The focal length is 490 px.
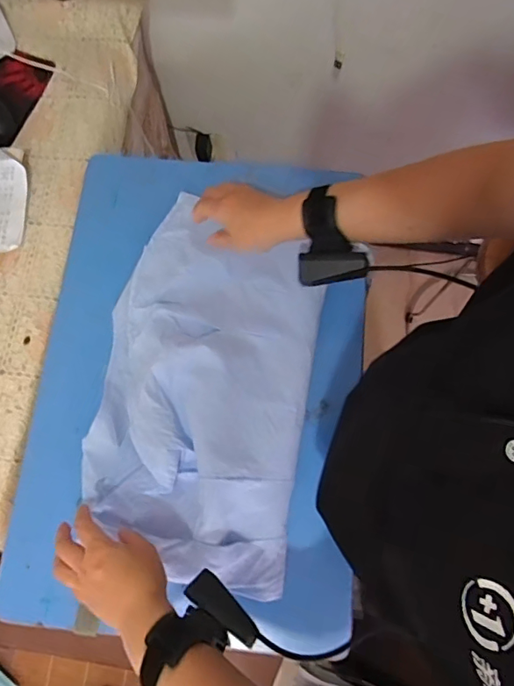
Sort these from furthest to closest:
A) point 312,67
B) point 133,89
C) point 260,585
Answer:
point 312,67, point 133,89, point 260,585

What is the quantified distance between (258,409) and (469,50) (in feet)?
2.416

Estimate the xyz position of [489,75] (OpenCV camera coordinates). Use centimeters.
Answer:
(42.2, -48.5, 88.6)

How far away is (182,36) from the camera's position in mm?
875

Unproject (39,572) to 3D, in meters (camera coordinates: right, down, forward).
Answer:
(-0.248, 0.262, 0.560)

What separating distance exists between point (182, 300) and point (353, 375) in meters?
0.228

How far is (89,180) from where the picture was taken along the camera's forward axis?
683mm

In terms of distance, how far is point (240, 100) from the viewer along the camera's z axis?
3.324ft

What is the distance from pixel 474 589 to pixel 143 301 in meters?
0.493

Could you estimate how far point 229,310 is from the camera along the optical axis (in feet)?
1.979

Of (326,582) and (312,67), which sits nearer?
(326,582)

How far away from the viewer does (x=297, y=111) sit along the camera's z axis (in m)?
1.036

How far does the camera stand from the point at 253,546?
20.61 inches

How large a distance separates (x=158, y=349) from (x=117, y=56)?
0.513 meters

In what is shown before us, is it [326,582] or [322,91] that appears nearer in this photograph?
[326,582]

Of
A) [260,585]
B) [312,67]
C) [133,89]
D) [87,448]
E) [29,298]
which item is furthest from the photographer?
[312,67]

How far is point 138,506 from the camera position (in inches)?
21.68

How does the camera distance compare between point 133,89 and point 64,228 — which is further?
point 133,89

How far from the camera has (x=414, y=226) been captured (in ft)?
1.450

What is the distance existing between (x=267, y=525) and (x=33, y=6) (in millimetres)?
848

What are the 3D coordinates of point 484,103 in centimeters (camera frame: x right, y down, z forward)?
(44.7, -46.9, 96.0)

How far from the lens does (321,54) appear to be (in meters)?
0.892

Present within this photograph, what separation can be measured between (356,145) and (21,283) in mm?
791
